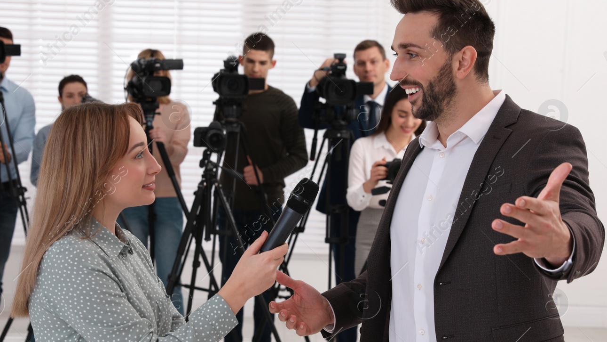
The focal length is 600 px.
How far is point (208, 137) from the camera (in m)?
2.66
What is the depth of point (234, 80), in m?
2.90
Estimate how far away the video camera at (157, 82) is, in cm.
281.1
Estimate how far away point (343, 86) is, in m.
2.90
